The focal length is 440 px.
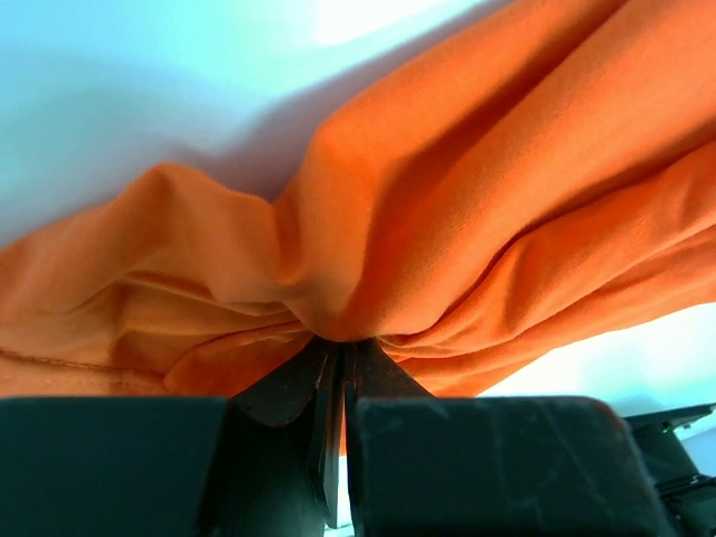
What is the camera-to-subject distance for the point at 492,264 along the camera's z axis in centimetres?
14.0

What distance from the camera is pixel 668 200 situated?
0.134 metres

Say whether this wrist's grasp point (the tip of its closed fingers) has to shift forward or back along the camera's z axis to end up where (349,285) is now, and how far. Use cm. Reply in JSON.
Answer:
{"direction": "back", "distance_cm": 3.0}

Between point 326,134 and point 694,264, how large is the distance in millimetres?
156

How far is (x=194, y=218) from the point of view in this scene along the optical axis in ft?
0.338

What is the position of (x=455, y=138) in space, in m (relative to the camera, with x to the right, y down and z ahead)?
(0.023, -0.034, 0.107)

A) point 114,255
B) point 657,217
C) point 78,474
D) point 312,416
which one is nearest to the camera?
point 78,474

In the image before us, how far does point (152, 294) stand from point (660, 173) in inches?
6.15

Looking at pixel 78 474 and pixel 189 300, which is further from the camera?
pixel 189 300

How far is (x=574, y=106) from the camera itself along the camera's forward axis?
0.104m

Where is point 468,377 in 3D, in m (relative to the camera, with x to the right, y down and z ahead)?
(0.046, 0.044, 0.188)

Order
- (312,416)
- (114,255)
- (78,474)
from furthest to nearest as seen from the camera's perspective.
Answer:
1. (114,255)
2. (312,416)
3. (78,474)

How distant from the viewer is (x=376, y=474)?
0.030m

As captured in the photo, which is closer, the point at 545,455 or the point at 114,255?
the point at 545,455

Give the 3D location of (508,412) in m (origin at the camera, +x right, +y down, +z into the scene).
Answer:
(0.011, 0.010, 0.033)

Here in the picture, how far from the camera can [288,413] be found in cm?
6.8

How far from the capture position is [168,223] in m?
0.104

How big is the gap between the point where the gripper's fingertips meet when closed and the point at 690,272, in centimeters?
13.7

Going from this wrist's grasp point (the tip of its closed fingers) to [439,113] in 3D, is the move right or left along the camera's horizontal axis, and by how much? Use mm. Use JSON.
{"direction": "right", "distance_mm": 24}

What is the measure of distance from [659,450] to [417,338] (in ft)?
1.642

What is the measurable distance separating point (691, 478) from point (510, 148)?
0.543m

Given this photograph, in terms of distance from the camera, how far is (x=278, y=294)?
4.58 inches

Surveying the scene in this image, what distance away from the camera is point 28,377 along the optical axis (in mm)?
128

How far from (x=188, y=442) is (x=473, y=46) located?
0.094m

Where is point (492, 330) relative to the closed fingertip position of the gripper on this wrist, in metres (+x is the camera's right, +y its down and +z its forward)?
(0.052, 0.003, 0.004)

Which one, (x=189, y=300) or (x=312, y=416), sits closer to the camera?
(x=312, y=416)

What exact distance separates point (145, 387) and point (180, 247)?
0.196ft
